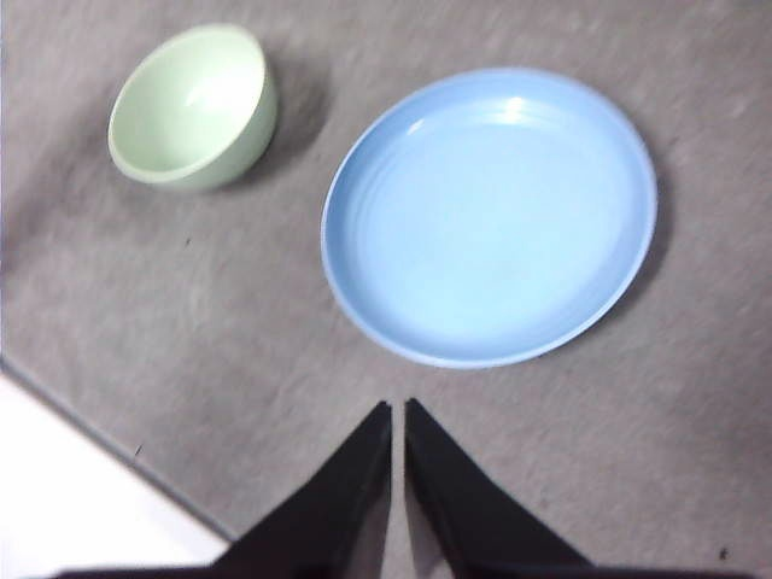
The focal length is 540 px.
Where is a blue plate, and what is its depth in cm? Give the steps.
Position in the image: (489, 217)
Opposite edges: (322, 218), (654, 218)
Size in the image = 654 - 322 = 332 px
Actual size ≈ 20.0 cm
Depth = focal length · actual size / size in the image = 540 · 20.0 / 332 = 32.5 cm
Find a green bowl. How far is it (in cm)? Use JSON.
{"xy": [194, 111], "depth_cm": 46.3}
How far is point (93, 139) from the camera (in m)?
0.51
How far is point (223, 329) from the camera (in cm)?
38.7
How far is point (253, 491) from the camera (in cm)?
33.7
